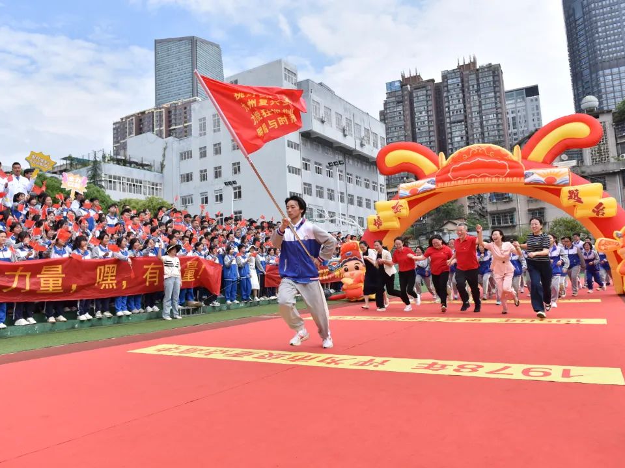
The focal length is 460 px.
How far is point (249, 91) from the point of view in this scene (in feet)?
21.1

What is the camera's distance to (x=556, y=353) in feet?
15.5

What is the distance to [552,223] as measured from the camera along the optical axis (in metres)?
41.2

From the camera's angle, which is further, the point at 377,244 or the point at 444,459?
the point at 377,244

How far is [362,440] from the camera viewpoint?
8.43 feet

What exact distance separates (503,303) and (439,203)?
5.43m

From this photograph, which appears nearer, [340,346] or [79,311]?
[340,346]

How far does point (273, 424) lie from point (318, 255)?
3.15 metres

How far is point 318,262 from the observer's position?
5.84 metres

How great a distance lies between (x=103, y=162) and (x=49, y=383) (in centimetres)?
4239

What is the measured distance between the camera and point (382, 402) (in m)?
3.26

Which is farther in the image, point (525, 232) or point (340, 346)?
point (525, 232)

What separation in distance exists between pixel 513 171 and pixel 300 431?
1119cm

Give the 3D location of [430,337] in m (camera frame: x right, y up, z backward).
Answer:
(1.59, -1.39, -6.20)

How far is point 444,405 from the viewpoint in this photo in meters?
3.13

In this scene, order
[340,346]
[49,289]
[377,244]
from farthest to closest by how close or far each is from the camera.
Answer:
[377,244] > [49,289] > [340,346]

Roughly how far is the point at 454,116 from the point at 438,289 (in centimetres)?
7288

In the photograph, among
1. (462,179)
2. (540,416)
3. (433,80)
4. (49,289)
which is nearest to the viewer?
(540,416)

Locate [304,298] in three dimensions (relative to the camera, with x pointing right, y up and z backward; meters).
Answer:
(-0.10, -0.79, -5.67)

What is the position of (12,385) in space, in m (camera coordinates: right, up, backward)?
(-2.75, -1.40, -4.23)

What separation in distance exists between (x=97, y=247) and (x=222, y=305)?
4031 millimetres

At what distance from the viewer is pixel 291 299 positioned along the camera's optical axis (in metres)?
5.61

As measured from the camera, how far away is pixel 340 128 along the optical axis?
150 ft
